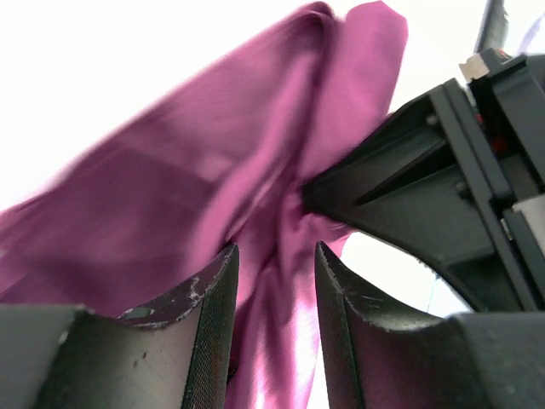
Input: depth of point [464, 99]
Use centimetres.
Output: Approx. 11.8 cm.
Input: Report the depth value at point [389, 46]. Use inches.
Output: Approx. 7.0 in.
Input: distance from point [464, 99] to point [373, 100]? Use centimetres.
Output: Approx. 6.1 cm.
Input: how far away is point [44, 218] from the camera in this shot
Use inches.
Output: Approx. 3.9 in.
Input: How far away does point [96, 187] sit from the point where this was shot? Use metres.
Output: Approx. 0.109 m.
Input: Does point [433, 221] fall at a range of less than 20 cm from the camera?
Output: Yes.
